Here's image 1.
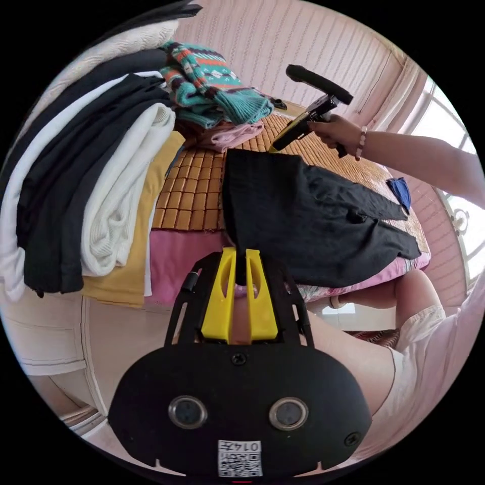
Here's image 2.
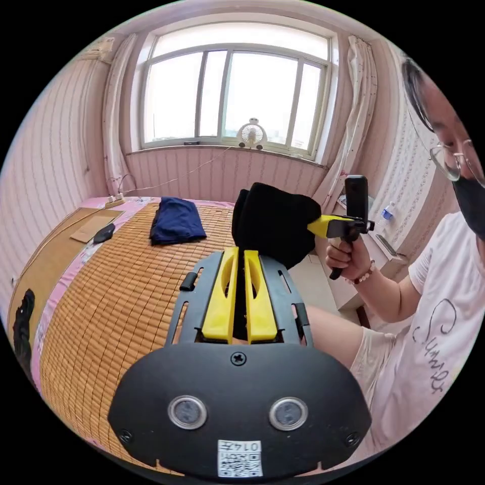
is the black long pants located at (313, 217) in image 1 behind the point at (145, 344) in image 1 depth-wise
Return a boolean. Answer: false
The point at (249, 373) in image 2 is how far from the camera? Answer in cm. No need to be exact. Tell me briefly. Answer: 4 cm or so.
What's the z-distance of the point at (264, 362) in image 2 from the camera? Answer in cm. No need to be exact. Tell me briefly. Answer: Roughly 4 cm from the viewpoint.
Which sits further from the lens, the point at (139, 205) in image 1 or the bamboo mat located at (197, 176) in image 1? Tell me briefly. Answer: The bamboo mat located at (197, 176) in image 1 is the farther one.
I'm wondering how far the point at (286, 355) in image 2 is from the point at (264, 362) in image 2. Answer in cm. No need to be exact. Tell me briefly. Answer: They're about 1 cm apart.
